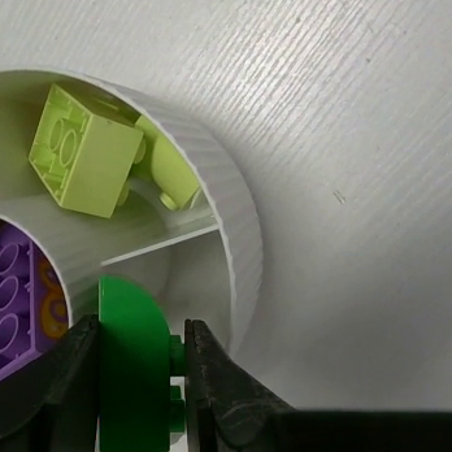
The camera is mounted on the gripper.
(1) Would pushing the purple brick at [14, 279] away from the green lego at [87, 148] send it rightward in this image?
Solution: No.
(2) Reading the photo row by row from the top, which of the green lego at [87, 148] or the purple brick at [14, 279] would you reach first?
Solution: The green lego.
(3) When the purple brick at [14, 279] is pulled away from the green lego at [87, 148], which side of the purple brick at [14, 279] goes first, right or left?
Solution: Left.
